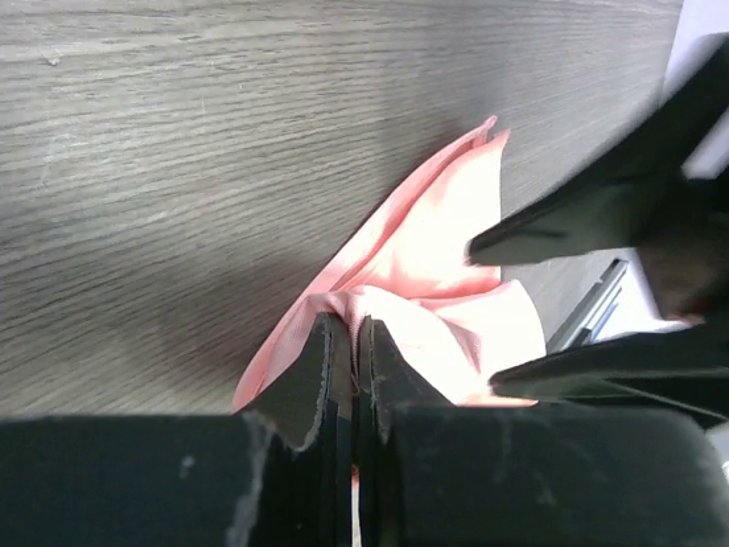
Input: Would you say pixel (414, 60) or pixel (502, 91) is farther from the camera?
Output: pixel (502, 91)
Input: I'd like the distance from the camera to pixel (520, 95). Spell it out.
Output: twenty-eight centimetres
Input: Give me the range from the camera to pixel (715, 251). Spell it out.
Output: nineteen centimetres
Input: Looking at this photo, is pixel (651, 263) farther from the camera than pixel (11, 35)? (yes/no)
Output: yes
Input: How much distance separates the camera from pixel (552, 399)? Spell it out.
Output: twenty centimetres
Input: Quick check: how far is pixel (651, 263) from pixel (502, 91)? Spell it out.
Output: eleven centimetres
